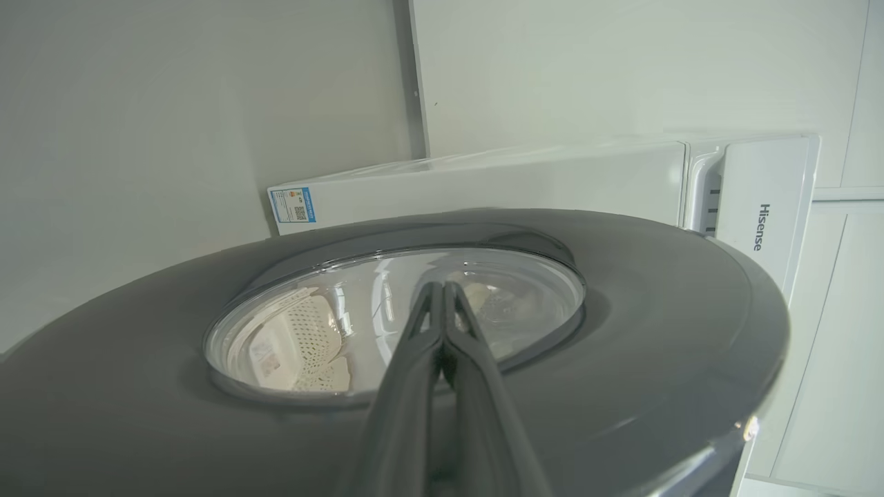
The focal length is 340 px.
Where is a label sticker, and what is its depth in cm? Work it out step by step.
Location: (293, 204)
Edges: (291, 188), (295, 222)
Span in the image = √((295 − 291)² + (222 − 188)²) = 34 px
Physical span ≈ 6.7 cm
Depth = focal length × physical span ÷ span in the image = 340 × 6.7 ÷ 34 = 67.0 cm
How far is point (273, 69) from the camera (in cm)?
69.9
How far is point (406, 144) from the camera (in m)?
1.15
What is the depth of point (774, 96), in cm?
69.7
